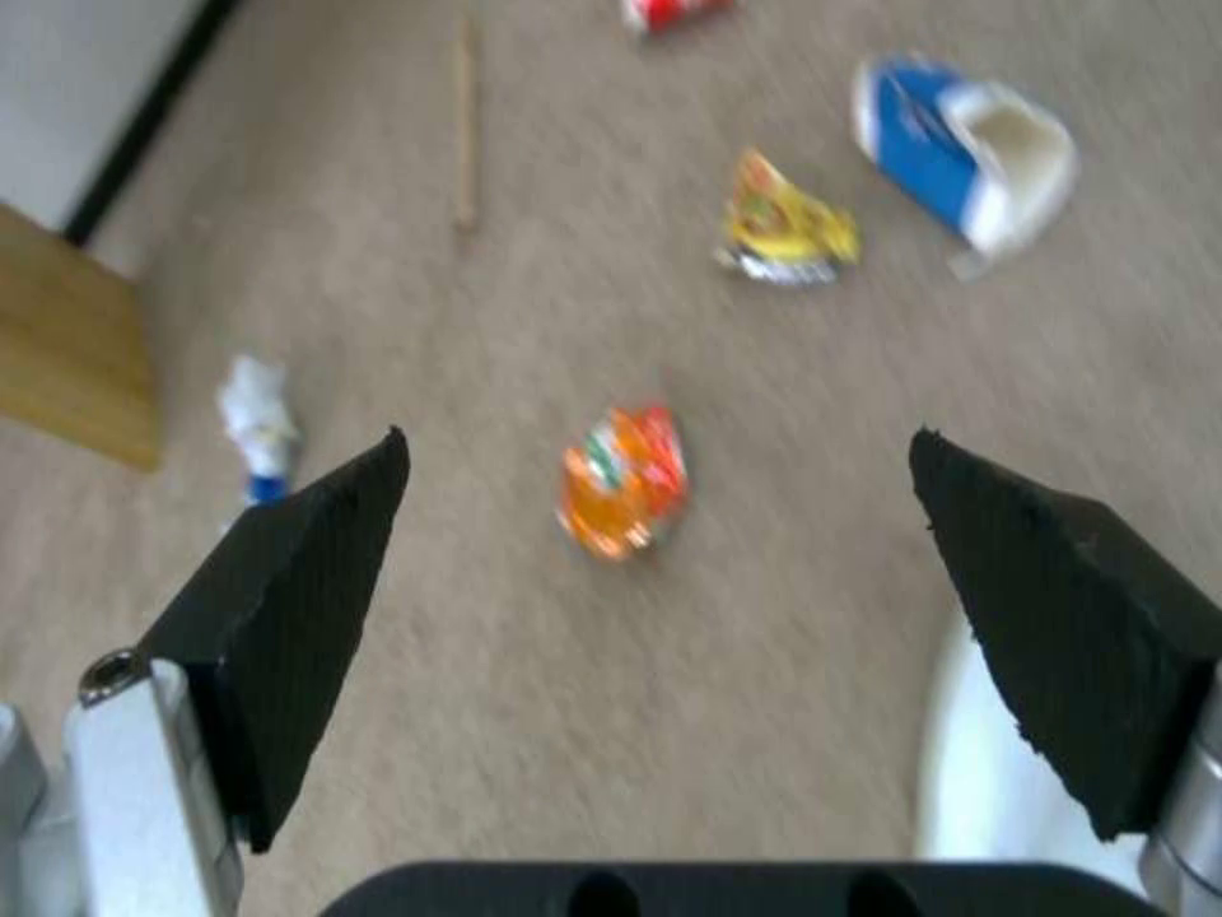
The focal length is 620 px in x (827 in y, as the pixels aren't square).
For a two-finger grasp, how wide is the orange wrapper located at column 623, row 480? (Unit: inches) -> 3.5 inches
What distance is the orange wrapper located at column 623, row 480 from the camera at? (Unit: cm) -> 43.1 centimeters
